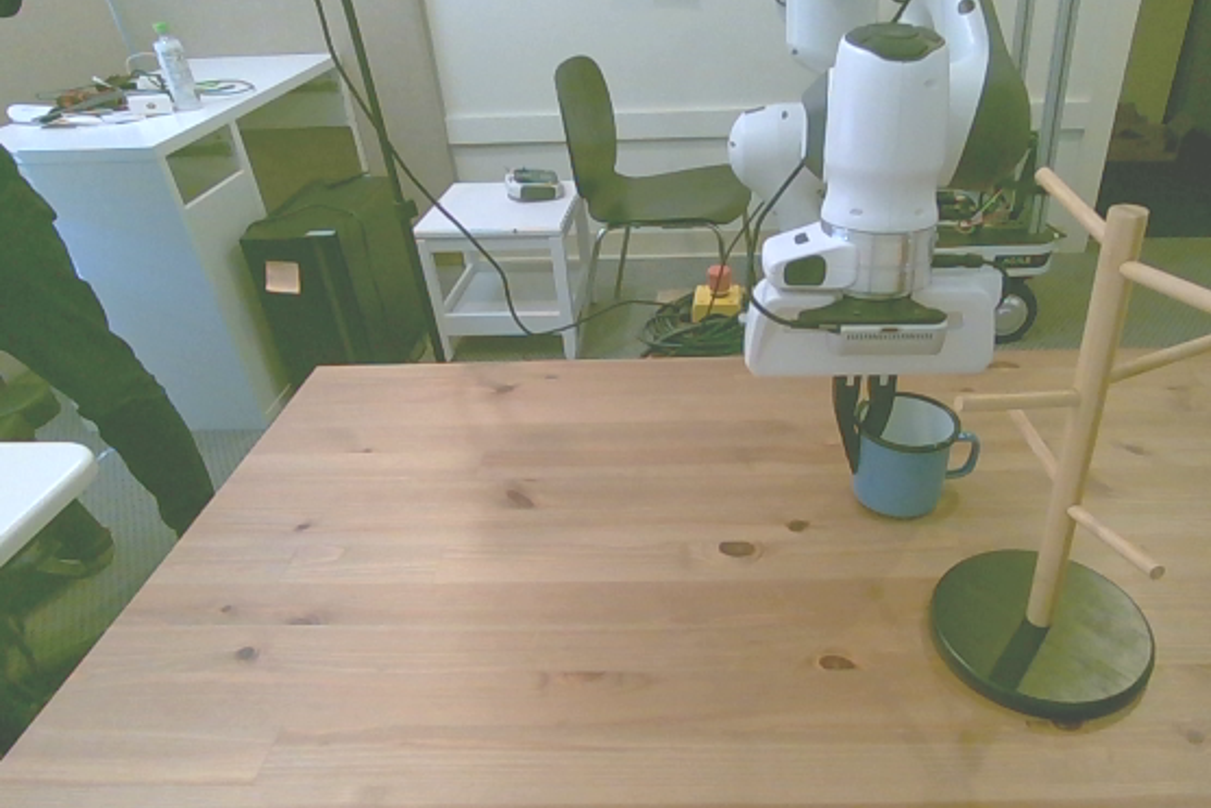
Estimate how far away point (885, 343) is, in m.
0.679
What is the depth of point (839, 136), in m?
0.601
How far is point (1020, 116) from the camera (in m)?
0.655
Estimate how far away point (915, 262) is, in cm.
62.6
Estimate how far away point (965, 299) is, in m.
0.662
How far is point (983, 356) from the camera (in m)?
0.685
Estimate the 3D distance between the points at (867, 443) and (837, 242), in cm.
18.5
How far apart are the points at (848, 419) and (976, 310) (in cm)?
13.5
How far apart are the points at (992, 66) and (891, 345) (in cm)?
22.9
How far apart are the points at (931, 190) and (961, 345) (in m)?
0.132
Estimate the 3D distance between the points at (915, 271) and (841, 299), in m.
0.060
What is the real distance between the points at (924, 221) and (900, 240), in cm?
2.3
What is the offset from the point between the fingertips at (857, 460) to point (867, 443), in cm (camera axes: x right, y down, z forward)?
0.5, -1.6, -2.1
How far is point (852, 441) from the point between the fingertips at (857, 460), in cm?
3.0
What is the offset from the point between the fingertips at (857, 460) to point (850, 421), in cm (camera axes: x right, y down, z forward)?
-1.1, -3.4, -3.2
